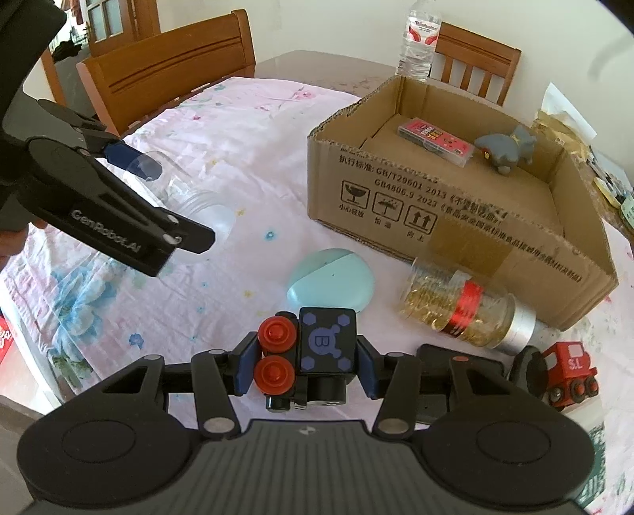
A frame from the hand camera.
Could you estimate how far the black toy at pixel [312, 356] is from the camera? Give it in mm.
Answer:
The black toy at pixel [312, 356] sits about 124 mm away.
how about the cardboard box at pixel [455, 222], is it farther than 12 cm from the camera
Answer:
Yes
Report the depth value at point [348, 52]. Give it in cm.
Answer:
It's 106 cm away.
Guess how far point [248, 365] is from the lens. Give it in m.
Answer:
That's 0.11 m.
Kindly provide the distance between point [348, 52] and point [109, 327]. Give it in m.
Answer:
Roughly 1.40 m in a straight line.
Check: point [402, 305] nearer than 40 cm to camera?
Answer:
Yes
